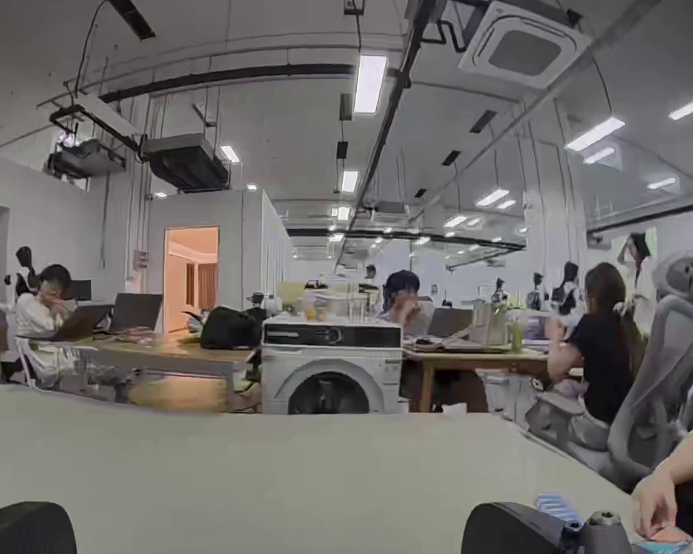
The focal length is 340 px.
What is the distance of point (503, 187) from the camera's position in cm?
747.7

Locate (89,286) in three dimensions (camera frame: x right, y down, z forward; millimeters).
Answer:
(-4291, 6, 4712)

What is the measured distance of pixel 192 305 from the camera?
6.380 metres

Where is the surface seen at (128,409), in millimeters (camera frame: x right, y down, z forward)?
(-704, 421, 902)

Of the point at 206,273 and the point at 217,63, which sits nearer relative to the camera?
the point at 217,63

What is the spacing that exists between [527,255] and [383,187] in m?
4.246

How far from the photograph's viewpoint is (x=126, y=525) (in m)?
0.344

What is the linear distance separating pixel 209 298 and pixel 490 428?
243.41 inches

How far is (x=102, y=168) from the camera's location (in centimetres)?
498.7

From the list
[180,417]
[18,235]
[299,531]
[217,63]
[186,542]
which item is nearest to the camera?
[186,542]

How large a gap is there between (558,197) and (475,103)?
254.8 centimetres

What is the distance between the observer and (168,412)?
938 mm

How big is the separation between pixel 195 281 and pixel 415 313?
5404mm

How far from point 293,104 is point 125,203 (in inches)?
157.93

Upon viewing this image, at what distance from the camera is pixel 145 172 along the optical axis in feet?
19.108

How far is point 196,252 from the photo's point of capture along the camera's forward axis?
649.8 centimetres

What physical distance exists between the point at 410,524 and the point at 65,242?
20.637ft

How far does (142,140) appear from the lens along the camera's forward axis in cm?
508.6

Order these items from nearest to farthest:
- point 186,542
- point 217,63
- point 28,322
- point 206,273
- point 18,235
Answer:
point 186,542 → point 28,322 → point 18,235 → point 217,63 → point 206,273

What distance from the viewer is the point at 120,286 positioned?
5.266 meters

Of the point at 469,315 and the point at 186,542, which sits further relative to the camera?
the point at 469,315

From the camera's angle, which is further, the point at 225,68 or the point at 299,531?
the point at 225,68

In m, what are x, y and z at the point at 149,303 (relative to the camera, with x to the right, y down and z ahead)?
(-0.992, 0.111, 1.546)
